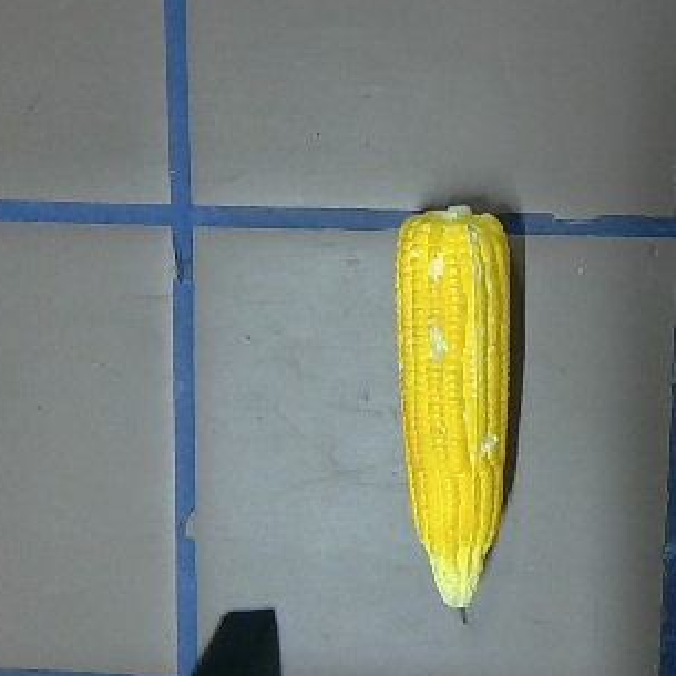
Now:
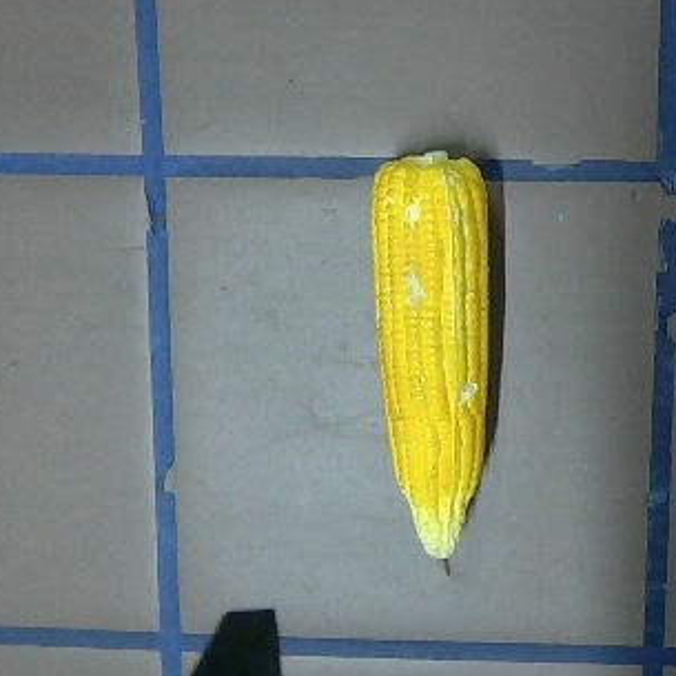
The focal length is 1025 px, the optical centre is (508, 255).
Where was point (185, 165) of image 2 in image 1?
[212, 215]
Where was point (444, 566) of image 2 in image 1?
[461, 615]
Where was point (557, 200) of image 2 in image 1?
[577, 254]
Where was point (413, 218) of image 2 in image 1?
[437, 272]
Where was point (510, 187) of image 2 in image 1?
[531, 240]
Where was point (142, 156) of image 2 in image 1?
[170, 205]
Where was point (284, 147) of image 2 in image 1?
[310, 199]
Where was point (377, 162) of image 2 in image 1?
[401, 215]
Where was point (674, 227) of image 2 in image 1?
out of view
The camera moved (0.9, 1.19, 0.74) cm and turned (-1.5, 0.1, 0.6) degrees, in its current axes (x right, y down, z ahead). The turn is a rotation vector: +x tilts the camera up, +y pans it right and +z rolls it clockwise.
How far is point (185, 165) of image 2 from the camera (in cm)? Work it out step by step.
Match in image 1: (212, 215)
Lens distortion: small
Corrected for the turn = (212, 215) rotated by (1.5, -0.1, -0.6) degrees = (209, 191)
Shift in y = 191 - 165 = 26 px
Pixels from centre = 191 - 255 = -64 px
Depth = (focal length * move down - pixels from centre * move ahead) / shift = (1025 * 1.19 - (-64) * 0.74) / 26 = (1219.75 - (-47.36)) / 26 = 1267.11 / 26 = 48.7 cm
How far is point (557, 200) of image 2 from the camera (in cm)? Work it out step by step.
Match in image 1: (577, 254)
Lens distortion: small
Corrected for the turn = (577, 254) rotated by (1.5, -0.1, -0.6) degrees = (575, 226)
Shift in y = 226 - 200 = 26 px
Pixels from centre = 226 - 255 = -29 px
Depth = (focal length * move down - pixels from centre * move ahead) / shift = (1025 * 1.19 - (-29) * 0.74) / 26 = (1219.75 - (-21.46)) / 26 = 1241.21 / 26 = 47.7 cm
